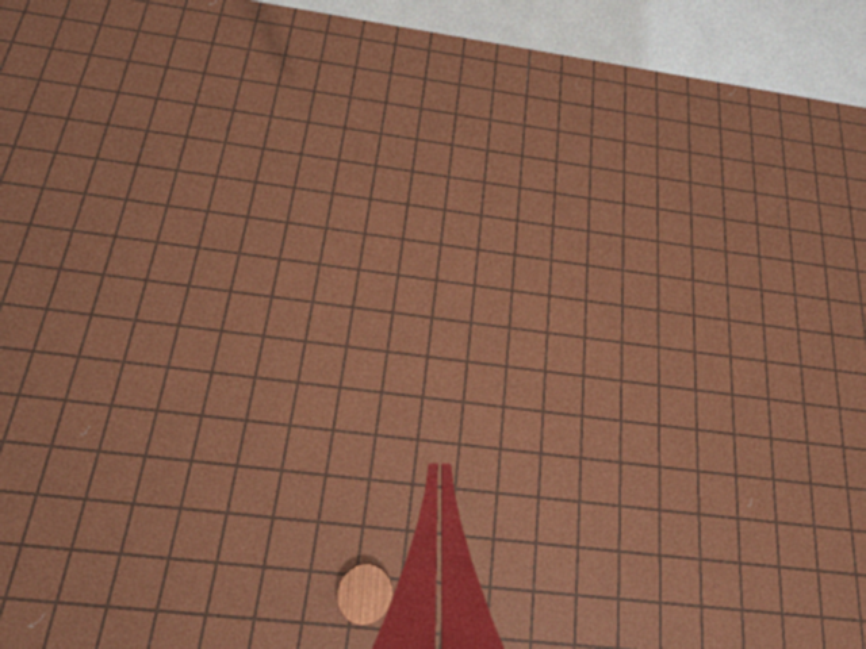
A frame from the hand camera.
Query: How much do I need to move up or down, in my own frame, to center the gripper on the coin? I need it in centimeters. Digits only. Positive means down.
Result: 9.6
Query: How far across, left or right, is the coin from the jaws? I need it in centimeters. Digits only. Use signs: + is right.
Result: -3.5
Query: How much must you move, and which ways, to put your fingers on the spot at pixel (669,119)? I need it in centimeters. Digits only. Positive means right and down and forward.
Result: (14.7, -14.4, 17.9)
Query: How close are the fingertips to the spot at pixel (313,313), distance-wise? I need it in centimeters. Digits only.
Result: 12.8
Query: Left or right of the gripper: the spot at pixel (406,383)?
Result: left
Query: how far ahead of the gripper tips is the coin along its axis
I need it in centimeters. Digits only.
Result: 5.3
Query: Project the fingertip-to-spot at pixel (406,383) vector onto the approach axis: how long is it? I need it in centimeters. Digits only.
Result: 9.5
